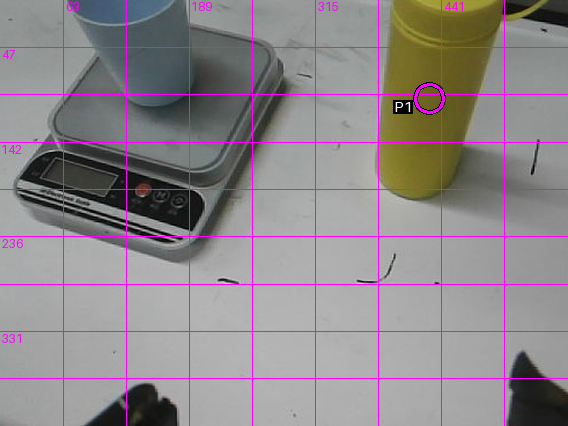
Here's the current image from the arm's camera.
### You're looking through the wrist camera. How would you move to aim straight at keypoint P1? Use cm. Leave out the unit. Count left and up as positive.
[-5.6, 4.4]

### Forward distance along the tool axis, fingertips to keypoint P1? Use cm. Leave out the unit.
25.7

